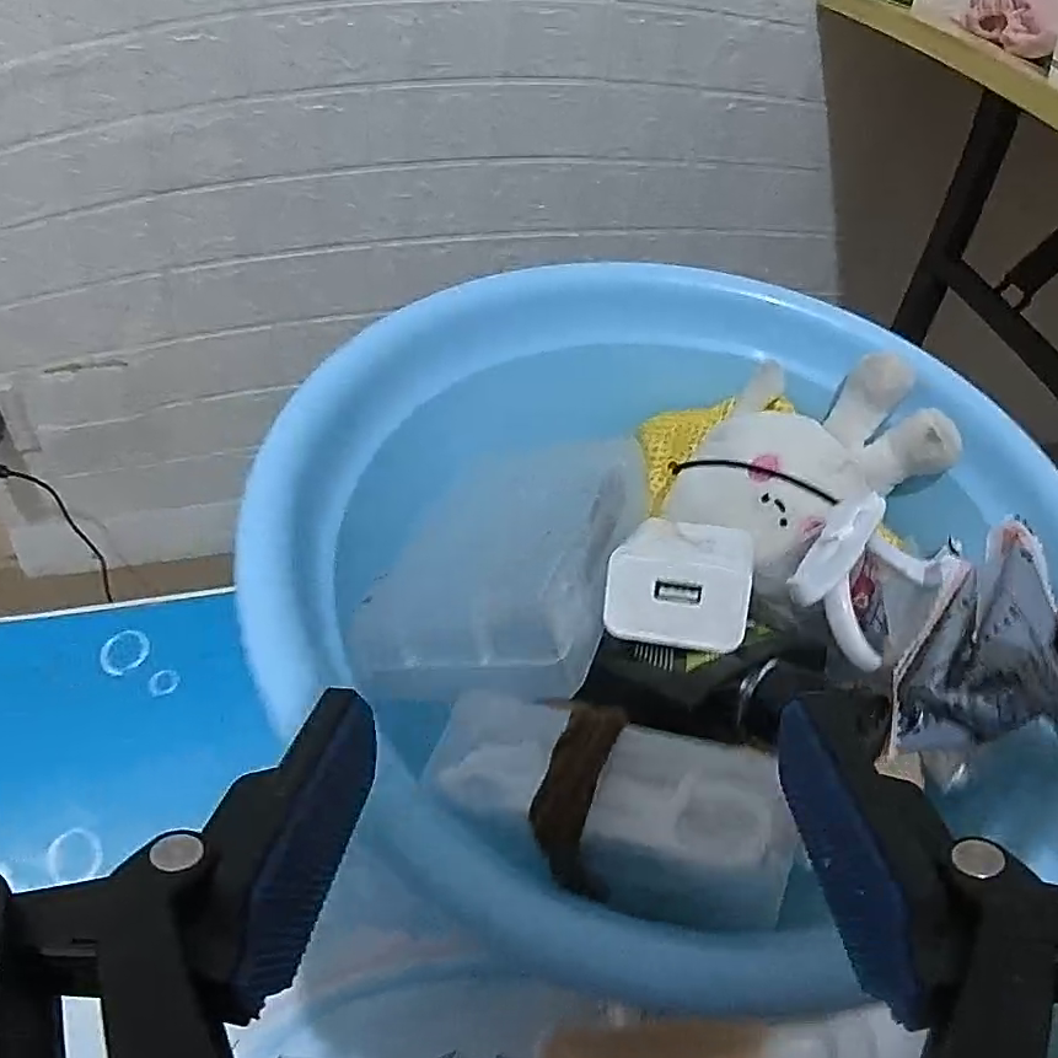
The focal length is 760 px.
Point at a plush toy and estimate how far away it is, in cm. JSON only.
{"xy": [763, 473], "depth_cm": 25.0}
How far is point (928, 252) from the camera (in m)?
0.688
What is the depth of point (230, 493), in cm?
80.1
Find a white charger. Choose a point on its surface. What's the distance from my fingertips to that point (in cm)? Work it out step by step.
Where the fingertips would meet: pixel (571, 701), depth ≈ 13.1 cm
White charger: pixel (681, 578), depth ≈ 19.6 cm
Ahead = object depth - fingertip depth = 19.6 - 13.1 = 6.5 cm
Right of the fingertips ≈ 2.9 cm
Down from the fingertips ≈ -1.6 cm
Total distance = √(ahead² + right² + down²) = √(6.5² + 2.9² + (-1.6)²) = 7.3 cm
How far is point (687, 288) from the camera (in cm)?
28.1
